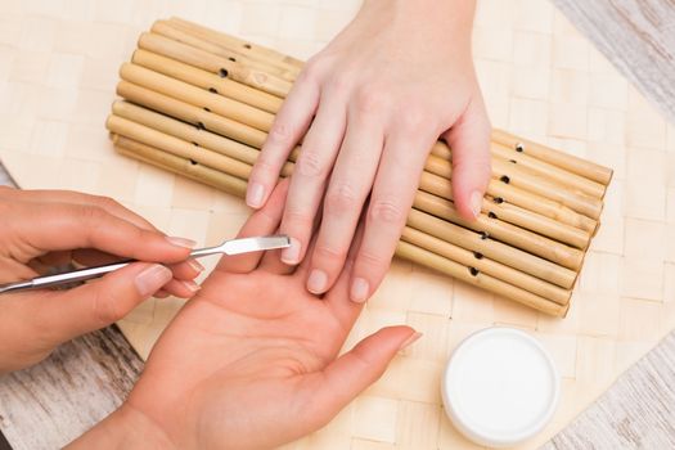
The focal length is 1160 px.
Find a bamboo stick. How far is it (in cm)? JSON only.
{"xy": [494, 188], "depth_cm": 60.4}
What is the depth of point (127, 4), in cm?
69.2
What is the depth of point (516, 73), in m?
0.67
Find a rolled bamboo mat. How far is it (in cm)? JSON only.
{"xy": [234, 118], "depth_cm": 62.9}
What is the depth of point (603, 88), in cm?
65.8
